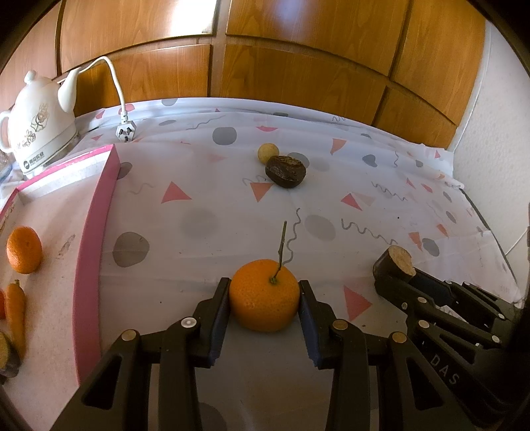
Q1. Ignore everything else; how wide is the dark brown fruit at x=286, y=171 (mm)?
A1. Around 40 millimeters, I'd say.

